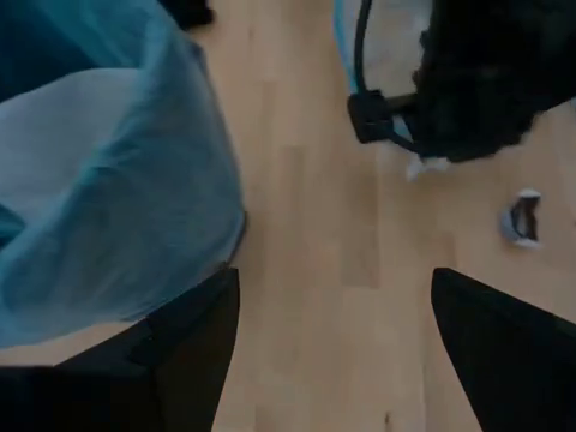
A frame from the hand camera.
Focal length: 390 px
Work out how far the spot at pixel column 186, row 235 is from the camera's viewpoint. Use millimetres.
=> About 273 millimetres
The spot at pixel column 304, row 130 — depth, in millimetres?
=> About 494 millimetres
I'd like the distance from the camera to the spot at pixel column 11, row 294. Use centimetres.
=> About 17.2 centimetres
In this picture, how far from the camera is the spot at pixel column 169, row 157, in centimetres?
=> About 21.4 centimetres
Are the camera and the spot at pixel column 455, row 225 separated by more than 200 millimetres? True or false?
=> True
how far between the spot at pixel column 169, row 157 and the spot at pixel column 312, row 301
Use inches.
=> About 10.4 inches
